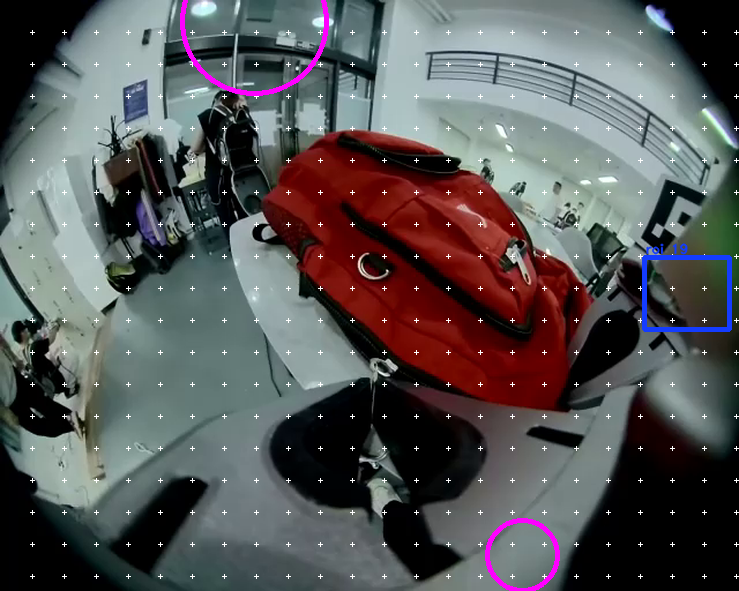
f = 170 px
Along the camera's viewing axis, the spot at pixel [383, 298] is 14.3 cm out.
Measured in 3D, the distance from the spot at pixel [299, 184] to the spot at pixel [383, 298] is 16.1 cm.
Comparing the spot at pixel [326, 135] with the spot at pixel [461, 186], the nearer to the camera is the spot at pixel [326, 135].
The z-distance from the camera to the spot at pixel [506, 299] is 12.2 cm.
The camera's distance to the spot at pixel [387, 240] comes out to 14.9 cm.
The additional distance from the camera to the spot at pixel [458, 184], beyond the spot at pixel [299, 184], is 3.9 cm.
